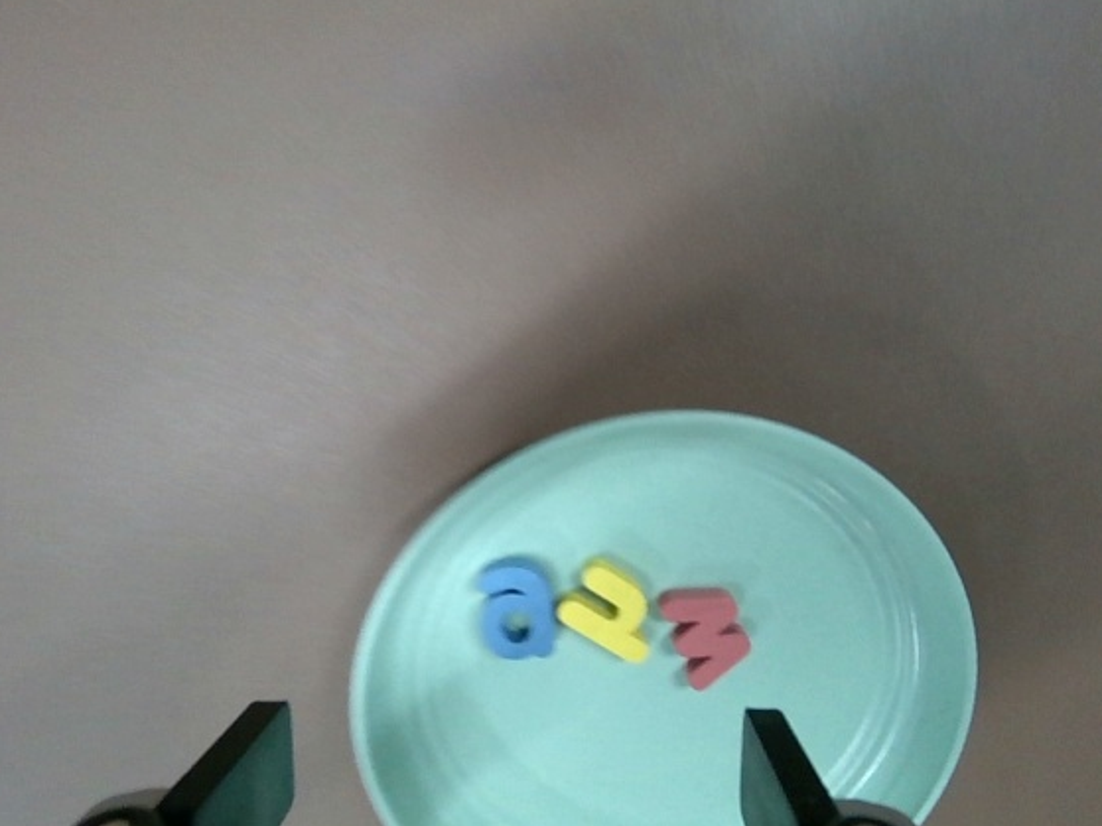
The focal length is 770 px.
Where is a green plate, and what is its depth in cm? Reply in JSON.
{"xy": [558, 785], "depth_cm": 27.5}
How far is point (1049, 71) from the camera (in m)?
0.22
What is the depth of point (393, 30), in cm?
20.9
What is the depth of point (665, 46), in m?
0.21
